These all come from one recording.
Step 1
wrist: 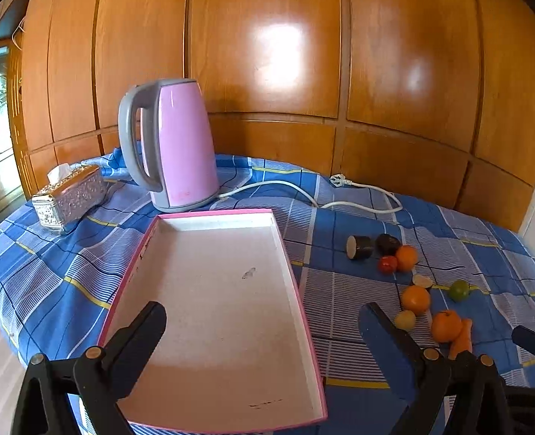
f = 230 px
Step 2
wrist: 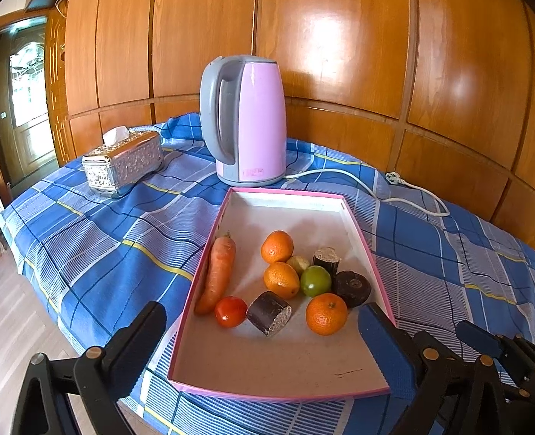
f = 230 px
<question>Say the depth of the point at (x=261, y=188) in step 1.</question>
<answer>484 mm</answer>
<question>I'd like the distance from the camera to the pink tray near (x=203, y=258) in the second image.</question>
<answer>229 mm</answer>
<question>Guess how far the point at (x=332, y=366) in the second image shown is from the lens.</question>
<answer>164 mm</answer>
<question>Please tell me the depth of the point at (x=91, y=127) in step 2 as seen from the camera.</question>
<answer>802 mm</answer>
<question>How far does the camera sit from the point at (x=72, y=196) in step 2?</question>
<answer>406 mm</answer>
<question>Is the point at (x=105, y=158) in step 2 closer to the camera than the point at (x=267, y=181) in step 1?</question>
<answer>yes</answer>
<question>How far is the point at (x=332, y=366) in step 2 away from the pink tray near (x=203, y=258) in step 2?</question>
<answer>162 mm</answer>
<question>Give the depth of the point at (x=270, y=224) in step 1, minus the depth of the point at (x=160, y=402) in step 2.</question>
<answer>215 mm</answer>
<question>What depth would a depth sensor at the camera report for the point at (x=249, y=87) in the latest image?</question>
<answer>330 mm</answer>
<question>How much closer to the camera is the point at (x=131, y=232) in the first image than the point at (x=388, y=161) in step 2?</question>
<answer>167 mm</answer>
